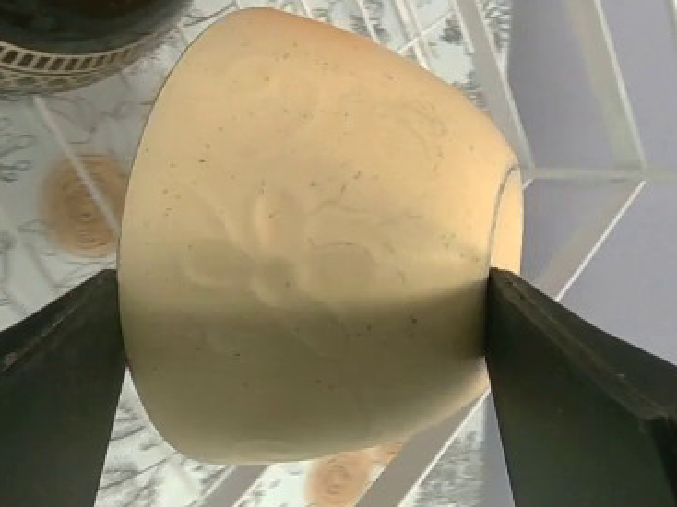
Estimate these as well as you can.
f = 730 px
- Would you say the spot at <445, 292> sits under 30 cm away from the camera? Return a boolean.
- true
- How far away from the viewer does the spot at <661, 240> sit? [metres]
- 0.395 m
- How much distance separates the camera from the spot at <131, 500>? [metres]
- 0.285 m
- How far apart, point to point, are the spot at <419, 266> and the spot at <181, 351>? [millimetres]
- 47 mm
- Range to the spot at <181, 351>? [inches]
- 5.3 in
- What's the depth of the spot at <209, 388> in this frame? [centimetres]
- 13.7 cm
